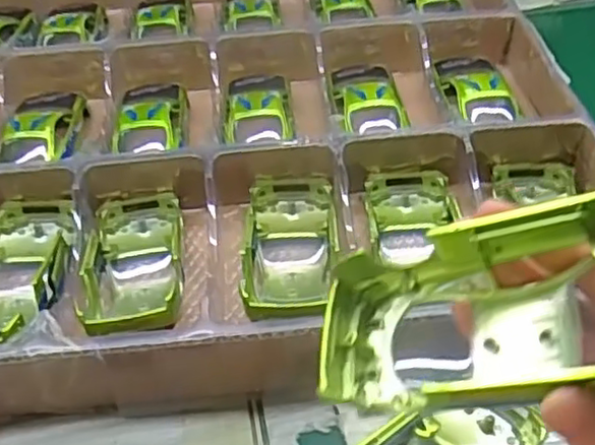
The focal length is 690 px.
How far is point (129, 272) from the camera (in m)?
0.382
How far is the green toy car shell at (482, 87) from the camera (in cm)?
50.5
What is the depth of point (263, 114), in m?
0.489
